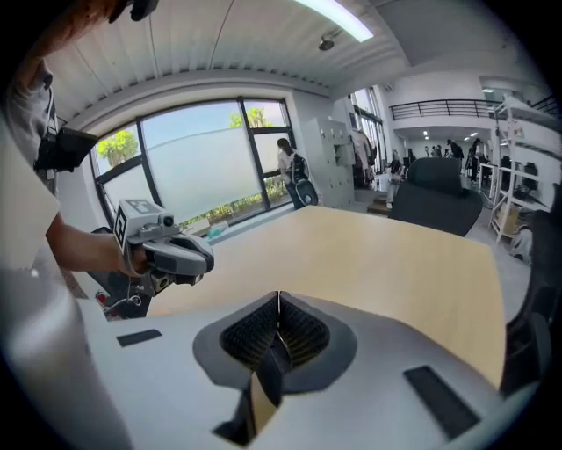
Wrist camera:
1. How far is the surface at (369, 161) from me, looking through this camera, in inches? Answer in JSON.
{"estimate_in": 110.3}
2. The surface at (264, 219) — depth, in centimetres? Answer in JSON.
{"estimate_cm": 223.7}
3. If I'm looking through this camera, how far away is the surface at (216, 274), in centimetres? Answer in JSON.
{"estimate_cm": 44.0}
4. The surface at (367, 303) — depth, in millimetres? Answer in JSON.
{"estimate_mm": 233}
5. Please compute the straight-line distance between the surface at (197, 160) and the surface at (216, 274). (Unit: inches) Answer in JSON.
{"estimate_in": 80.6}
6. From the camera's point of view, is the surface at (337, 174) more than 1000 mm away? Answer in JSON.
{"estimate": true}
